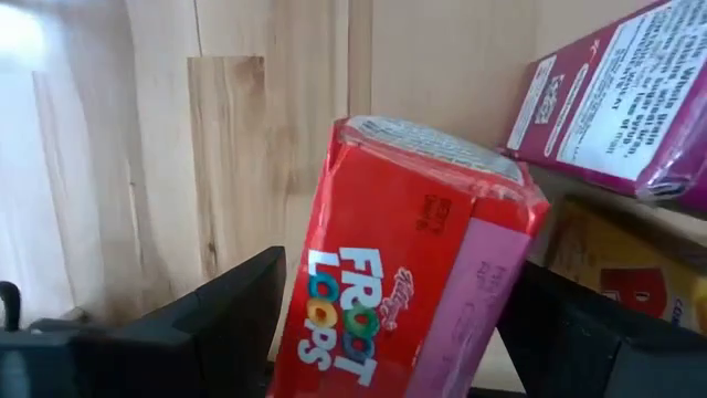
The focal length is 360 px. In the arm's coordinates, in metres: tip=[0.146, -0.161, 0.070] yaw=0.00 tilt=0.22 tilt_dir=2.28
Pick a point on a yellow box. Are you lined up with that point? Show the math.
Yellow box: at (624, 258)
Spot straight below the gripper: (388, 264)
Offset right in the picture ≈ 0.078 m
Offset up in the picture ≈ -0.002 m
Picture right, in the arm's axes = (cos(yaw), sin(yaw)) = (cos(0.00), sin(0.00)) = (1.000, 0.000)
Picture up, in the arm's axes = (-sin(yaw), cos(yaw)) = (0.000, 1.000)
Move = offset right × picture right + offset up × picture up = 0.078 × (1.000, 0.000) + (-0.002) × (0.000, 1.000) = (0.078, -0.002) m
Target = tip + move = (0.146, -0.161) + (0.078, -0.002) = (0.224, -0.163) m
Length of the move = √(0.078² + (-0.002)²) = 0.078 m
Lined up (within 0.02 m)? 0.078 ≥ 0.02, so no
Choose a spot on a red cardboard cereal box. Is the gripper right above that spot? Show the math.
Red cardboard cereal box: at (431, 208)
Spot straight below the gripper: (388, 264)
Offset right in the picture ≈ 0.010 m
Offset up in the picture ≈ 0.025 m
Picture right, in the arm's axes = (cos(yaw), sin(yaw)) = (cos(0.00), sin(0.00)) = (1.000, 0.000)
Picture up, in the arm's axes = (-sin(yaw), cos(yaw)) = (0.000, 1.000)
Move = offset right × picture right + offset up × picture up = 0.010 × (1.000, 0.000) + 0.025 × (0.000, 1.000) = (0.010, 0.025) m
Target = tip + move = (0.146, -0.161) + (0.010, 0.025) = (0.156, -0.136) m
Length of the move = √(0.010² + 0.025²) = 0.027 m
Lined up (within 0.02 m)? 0.027 ≥ 0.02, so no
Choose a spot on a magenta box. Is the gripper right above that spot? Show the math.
Magenta box: at (610, 75)
Spot straight below the gripper: (388, 264)
Offset right in the picture ≈ 0.058 m
Offset up in the picture ≈ 0.054 m
Picture right, in the arm's axes = (cos(yaw), sin(yaw)) = (cos(0.00), sin(0.00)) = (1.000, 0.000)
Picture up, in the arm's axes = (-sin(yaw), cos(yaw)) = (0.000, 1.000)
Move = offset right × picture right + offset up × picture up = 0.058 × (1.000, 0.000) + 0.054 × (0.000, 1.000) = (0.058, 0.054) m
Target = tip + move = (0.146, -0.161) + (0.058, 0.054) = (0.204, -0.107) m
Length of the move = √(0.058² + 0.054²) = 0.079 m
Lined up (within 0.02 m)? 0.079 ≥ 0.02, so no
